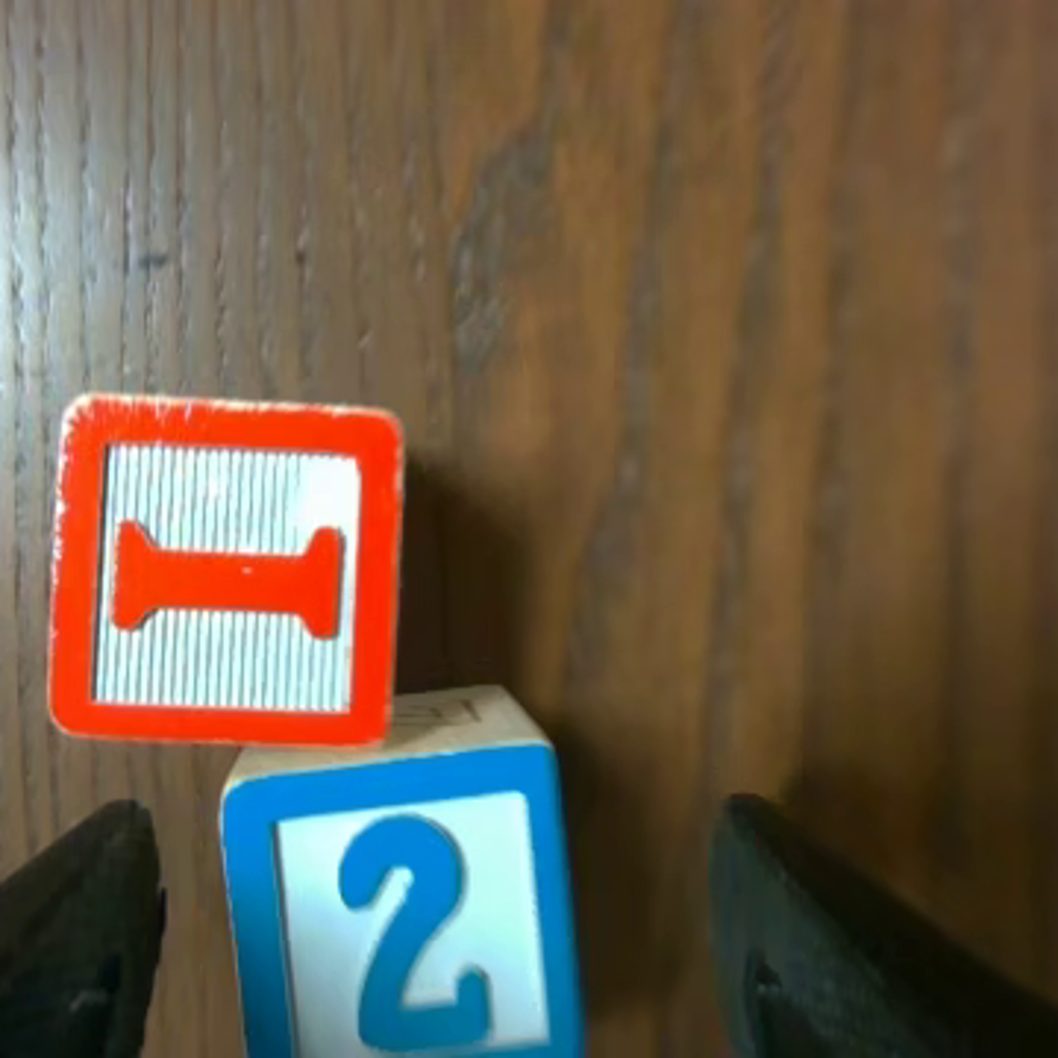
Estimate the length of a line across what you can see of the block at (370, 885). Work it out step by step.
Real size ≈ 2.9 cm
Opposite edges: (230, 900), (566, 866)
Size in the image = sqrt((566 - 230)^2 + (900 - 866)^2) = 338 px
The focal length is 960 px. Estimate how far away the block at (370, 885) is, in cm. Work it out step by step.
Depth = focal length * real size / size in the image = 960 * 2.9 / 338 = 8.2 cm
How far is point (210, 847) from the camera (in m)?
0.11
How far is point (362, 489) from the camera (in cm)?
8.3
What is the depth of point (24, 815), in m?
0.11
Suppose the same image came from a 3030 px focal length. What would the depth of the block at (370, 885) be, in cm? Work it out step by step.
Depth = focal length * real size / size in the image = 3030 * 2.9 / 338 = 26.0 cm
